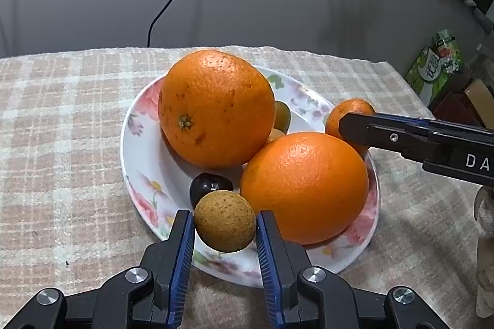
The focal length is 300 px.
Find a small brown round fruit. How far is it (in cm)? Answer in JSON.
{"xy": [225, 220], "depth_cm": 11.2}
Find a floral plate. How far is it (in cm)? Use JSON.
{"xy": [134, 130], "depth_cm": 17.2}
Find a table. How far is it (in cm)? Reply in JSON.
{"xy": [13, 121], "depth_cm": 18.6}
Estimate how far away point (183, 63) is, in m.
0.159
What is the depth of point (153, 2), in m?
0.393
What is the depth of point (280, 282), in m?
0.075
